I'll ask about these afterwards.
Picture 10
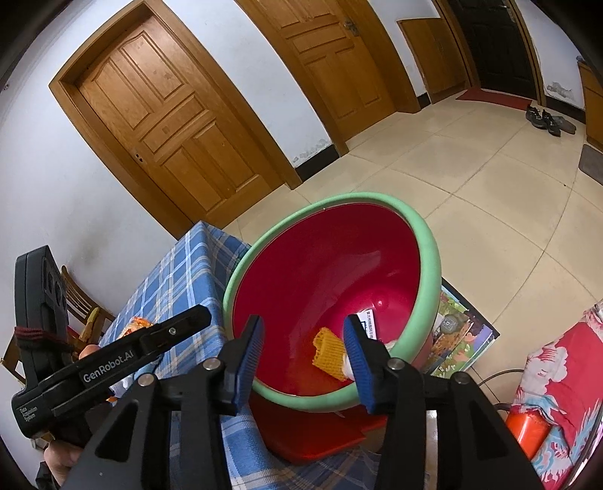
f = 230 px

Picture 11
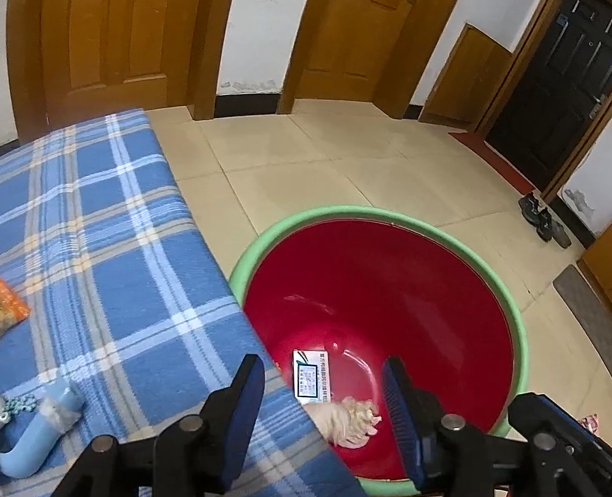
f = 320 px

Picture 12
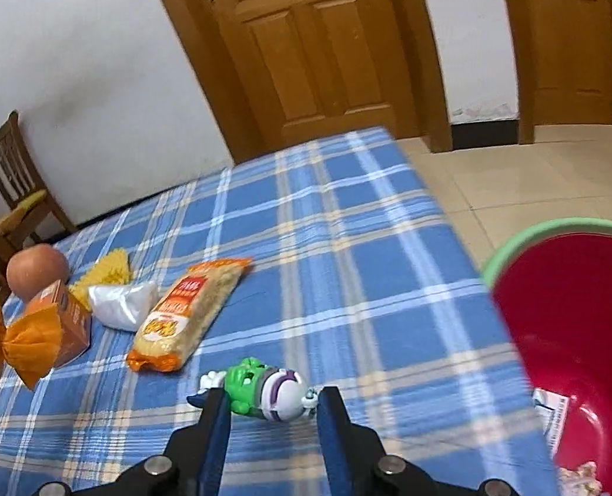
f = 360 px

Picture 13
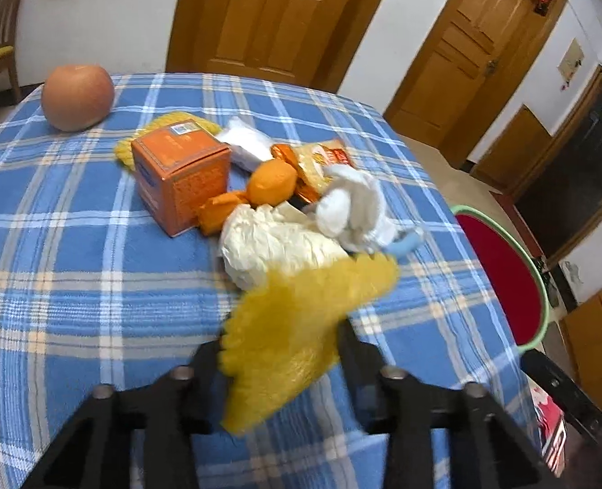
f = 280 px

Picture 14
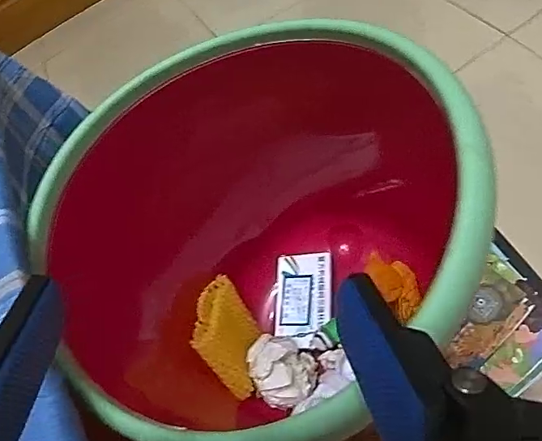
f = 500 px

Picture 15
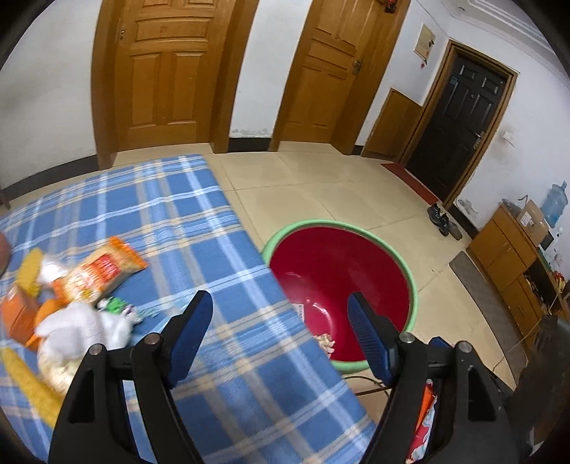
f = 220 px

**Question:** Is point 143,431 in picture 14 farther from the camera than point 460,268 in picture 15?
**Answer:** No

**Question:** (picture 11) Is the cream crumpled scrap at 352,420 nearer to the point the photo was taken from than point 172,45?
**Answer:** Yes

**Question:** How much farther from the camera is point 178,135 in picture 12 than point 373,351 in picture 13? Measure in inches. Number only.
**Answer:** 56

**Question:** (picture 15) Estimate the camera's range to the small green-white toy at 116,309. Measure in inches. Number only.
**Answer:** 6

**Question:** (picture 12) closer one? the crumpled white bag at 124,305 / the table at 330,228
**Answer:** crumpled white bag

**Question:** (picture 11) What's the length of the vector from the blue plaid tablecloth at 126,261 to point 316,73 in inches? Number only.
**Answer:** 76

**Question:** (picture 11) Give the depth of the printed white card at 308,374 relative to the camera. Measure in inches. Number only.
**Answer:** 16

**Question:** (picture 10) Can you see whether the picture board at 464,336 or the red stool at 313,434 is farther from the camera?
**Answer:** picture board

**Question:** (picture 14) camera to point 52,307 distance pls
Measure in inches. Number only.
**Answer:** 4

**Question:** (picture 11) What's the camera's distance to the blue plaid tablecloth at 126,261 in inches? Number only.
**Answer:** 7

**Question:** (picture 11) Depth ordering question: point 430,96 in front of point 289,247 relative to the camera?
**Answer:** No

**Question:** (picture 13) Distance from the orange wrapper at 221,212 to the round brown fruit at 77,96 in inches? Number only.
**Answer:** 7

